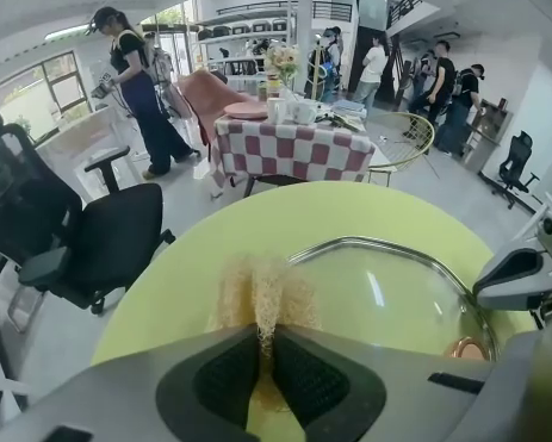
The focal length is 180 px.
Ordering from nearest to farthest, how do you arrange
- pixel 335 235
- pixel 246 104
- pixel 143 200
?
pixel 335 235 → pixel 143 200 → pixel 246 104

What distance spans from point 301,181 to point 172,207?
104.0cm

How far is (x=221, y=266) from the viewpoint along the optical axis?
0.167 metres

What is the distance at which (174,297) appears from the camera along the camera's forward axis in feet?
0.459

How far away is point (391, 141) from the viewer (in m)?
2.600

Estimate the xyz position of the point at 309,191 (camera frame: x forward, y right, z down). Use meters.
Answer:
(0.260, 0.049, -0.044)

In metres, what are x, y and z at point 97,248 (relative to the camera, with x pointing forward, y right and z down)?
(0.456, -0.629, 0.084)

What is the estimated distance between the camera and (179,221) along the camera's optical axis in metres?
1.184

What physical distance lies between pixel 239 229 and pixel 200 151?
2.071 metres

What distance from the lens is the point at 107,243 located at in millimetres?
474

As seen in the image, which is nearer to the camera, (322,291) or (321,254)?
(322,291)

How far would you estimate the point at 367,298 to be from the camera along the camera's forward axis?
0.506 ft

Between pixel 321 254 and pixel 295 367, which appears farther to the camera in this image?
pixel 321 254

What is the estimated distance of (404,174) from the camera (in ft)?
6.215

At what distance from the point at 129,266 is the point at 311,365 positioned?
597 millimetres

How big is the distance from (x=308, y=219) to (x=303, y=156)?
21.89 inches

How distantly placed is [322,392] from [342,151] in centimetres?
71.5

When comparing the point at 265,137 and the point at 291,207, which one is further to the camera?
the point at 265,137

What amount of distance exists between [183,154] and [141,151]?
0.944 m

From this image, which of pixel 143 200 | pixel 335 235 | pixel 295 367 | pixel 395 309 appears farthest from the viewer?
pixel 143 200

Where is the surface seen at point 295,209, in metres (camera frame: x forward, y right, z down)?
(0.231, 0.025, -0.016)

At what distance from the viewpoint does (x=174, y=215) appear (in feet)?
4.027

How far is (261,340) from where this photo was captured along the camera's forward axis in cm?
9.2
